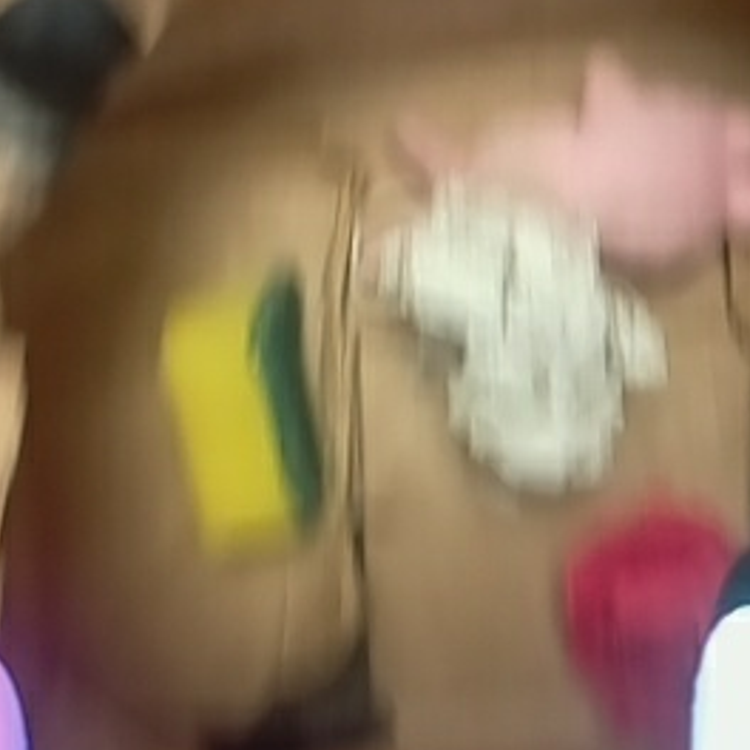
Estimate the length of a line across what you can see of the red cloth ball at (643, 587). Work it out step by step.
Physical size: about 5.6 cm
Edges: (608, 717), (669, 496)
Size in pixels = sqrt((669 - 608)^2 + (717 - 496)^2) = 229 px
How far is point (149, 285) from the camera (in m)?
0.247
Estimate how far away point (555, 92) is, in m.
0.250
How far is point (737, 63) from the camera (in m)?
0.248
